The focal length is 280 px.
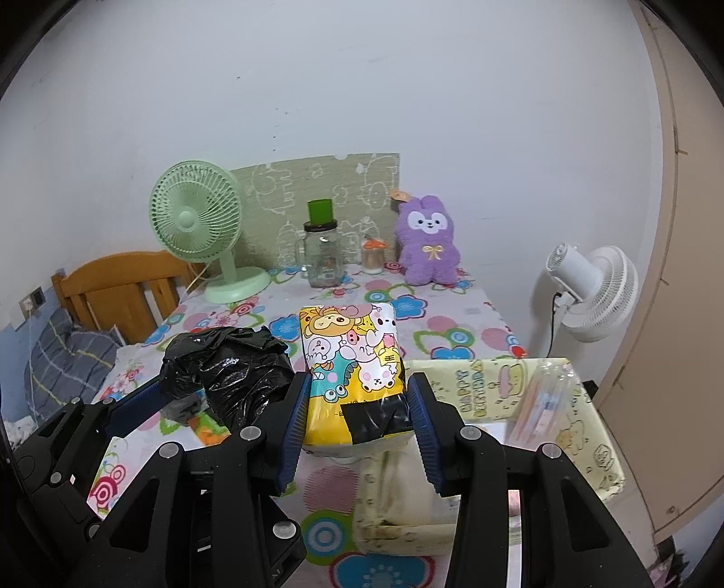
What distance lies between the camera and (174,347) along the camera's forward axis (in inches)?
4.78

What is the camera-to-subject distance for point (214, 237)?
18.69 inches

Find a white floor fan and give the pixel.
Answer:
(588, 290)

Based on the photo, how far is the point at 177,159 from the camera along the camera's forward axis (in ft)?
1.841

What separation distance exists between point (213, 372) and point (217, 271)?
709 mm

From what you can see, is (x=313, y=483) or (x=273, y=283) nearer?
(x=313, y=483)

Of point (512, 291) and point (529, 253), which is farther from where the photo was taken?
point (512, 291)

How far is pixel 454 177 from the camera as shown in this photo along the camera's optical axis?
611 mm

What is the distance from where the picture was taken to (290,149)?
22.82 inches

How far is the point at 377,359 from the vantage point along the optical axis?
126mm

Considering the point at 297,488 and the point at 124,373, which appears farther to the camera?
the point at 124,373

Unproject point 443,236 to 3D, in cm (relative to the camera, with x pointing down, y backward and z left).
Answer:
(-16.1, -57.7, -18.3)

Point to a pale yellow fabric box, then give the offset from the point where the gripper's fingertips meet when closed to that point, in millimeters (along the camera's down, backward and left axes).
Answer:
(543, 407), offset (54, -78, -170)

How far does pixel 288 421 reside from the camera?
84 mm

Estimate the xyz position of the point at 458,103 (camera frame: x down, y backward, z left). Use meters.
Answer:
(-0.504, -0.508, -0.240)

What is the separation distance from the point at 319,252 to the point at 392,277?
17.8 centimetres

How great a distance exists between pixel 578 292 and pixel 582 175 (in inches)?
14.40

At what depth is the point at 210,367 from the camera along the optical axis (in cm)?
12.1

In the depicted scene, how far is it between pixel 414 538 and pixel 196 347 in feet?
0.506

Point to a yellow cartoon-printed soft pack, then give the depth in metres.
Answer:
(353, 353), 0.125 metres
